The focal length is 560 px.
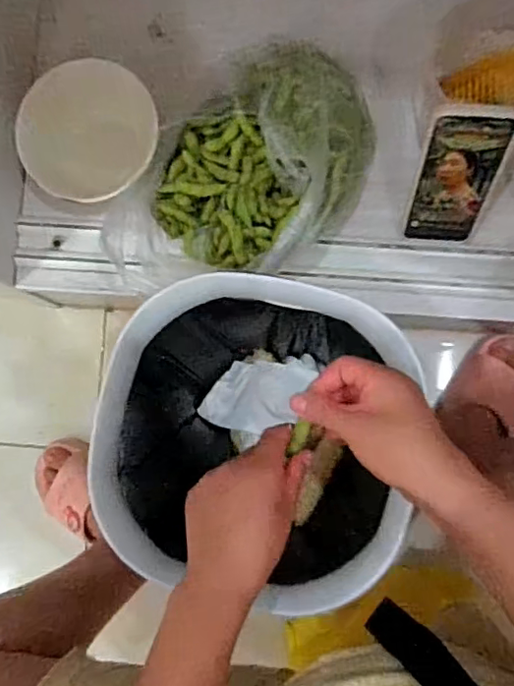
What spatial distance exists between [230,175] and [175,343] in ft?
0.671

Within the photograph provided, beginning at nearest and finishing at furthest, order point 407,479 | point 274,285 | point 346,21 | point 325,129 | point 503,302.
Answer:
point 407,479 < point 274,285 < point 325,129 < point 503,302 < point 346,21

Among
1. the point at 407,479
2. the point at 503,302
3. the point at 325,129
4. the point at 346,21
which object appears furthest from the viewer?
the point at 346,21

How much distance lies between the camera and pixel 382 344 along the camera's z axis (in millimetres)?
462

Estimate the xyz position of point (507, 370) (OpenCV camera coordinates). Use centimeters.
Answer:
(31.1, 3.5, 68.5)

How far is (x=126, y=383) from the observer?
1.611ft

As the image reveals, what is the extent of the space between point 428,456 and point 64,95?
54.8 centimetres

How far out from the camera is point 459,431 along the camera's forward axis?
702 mm

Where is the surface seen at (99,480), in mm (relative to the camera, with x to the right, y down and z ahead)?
(-133, 118, 469)

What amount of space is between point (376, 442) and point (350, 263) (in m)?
0.323

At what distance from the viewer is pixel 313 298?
47.9 centimetres

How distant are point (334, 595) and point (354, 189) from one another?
0.428 m

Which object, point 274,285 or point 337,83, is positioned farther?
point 337,83

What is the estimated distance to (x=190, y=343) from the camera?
0.566 meters

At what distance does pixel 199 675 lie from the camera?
0.331 meters

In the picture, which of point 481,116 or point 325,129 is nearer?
point 481,116

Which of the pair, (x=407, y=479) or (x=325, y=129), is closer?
(x=407, y=479)

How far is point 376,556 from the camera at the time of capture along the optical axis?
44.2 centimetres

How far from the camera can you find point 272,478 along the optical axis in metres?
0.384

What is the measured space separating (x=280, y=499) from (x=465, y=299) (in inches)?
15.18

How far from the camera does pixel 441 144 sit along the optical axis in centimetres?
52.7

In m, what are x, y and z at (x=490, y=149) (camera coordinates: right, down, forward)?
(0.216, -0.176, 0.528)

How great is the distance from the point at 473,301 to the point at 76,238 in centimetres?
47.3
